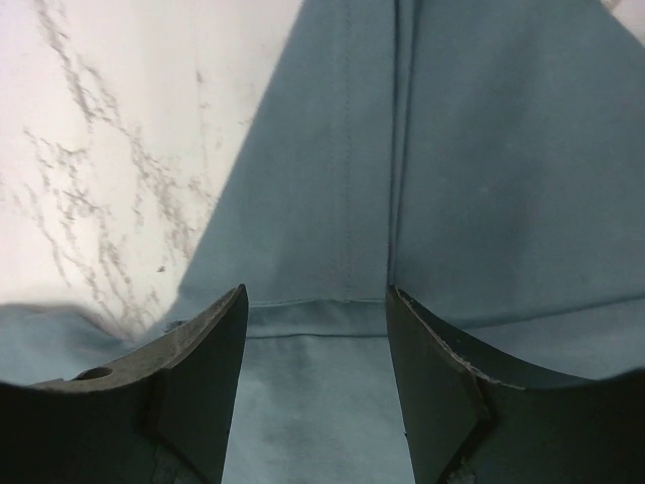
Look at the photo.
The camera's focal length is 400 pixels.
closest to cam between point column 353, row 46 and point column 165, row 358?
point column 165, row 358

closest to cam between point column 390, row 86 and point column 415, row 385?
point column 415, row 385

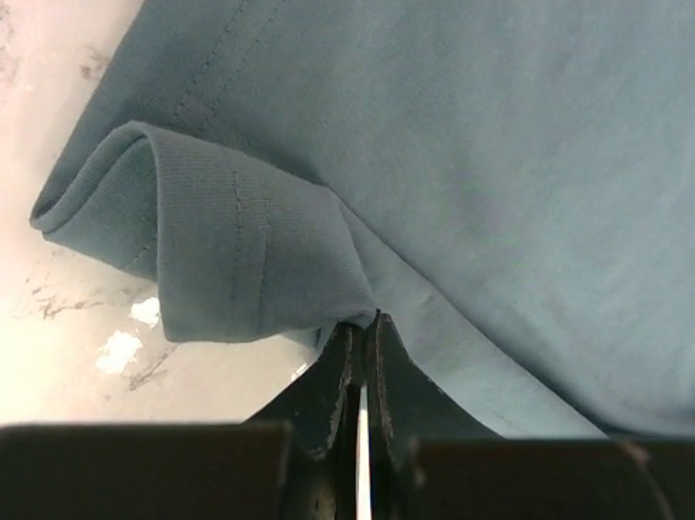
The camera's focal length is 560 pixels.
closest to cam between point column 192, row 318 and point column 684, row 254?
point column 192, row 318

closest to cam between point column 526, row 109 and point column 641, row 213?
point column 526, row 109

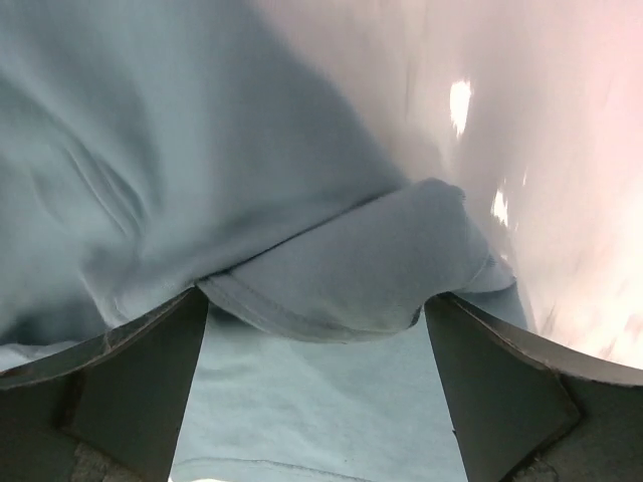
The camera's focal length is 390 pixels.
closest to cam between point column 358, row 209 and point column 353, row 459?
point column 358, row 209

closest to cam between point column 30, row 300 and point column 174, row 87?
point column 174, row 87

